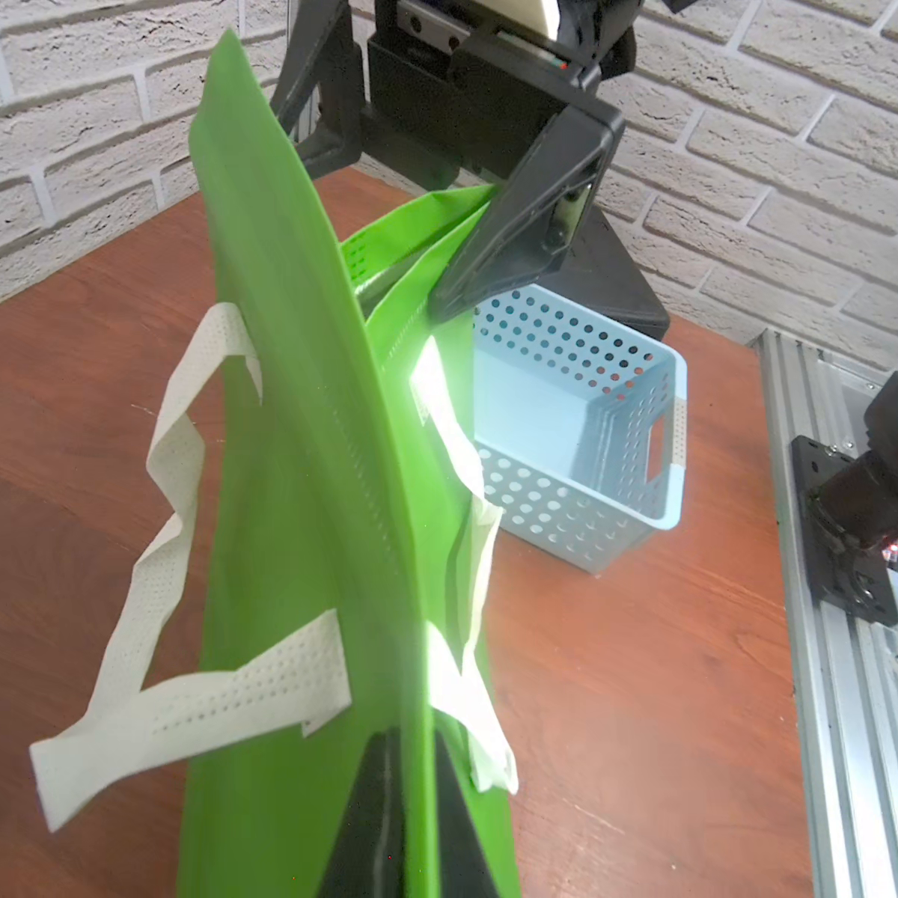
- How far should you strafe to line up with the bag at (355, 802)?
- left by 0.8 cm
